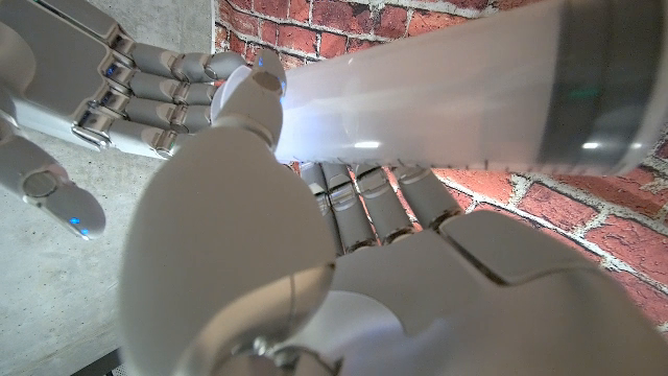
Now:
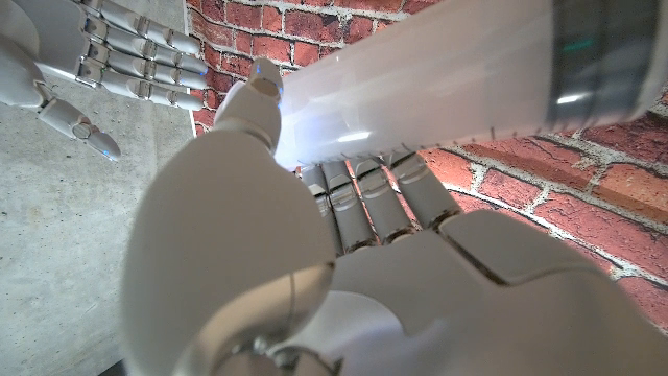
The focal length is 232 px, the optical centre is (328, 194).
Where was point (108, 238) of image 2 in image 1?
[130, 221]
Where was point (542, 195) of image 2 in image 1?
[598, 219]
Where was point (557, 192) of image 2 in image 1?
[619, 217]
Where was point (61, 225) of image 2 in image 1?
hidden
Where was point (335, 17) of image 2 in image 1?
[366, 6]
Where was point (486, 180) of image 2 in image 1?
[529, 195]
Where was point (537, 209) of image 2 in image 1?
[589, 233]
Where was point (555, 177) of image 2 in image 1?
[617, 198]
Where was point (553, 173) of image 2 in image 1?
[615, 194]
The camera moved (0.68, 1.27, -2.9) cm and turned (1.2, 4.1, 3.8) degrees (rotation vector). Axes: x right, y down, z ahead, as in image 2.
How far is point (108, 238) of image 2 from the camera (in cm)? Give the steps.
In image 1: (130, 221)
Lens distortion: small
Without the rotation = (130, 221) rotated by (-1.2, -4.1, -3.8) degrees = (101, 243)
Shift in x = 101 − 108 = -7 px, too small to triangulate
Estimated depth ≈ 85.7 cm
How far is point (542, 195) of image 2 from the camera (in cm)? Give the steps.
In image 1: (598, 219)
Lens distortion: small
Without the rotation = (598, 219) rotated by (-1.2, -4.1, -3.8) degrees = (563, 206)
Shift in x = 563 − 542 = 21 px
Pixels from centre = 563 − 328 = 235 px
Depth = (focal length × move right − pixels from centre × move ahead) ÷ shift = (232 × 0.68 − 235 × (-2.9)) ÷ 21 = (157.76 − (-681.5)) ÷ 21 = 839.26 ÷ 21 = 40.0 cm
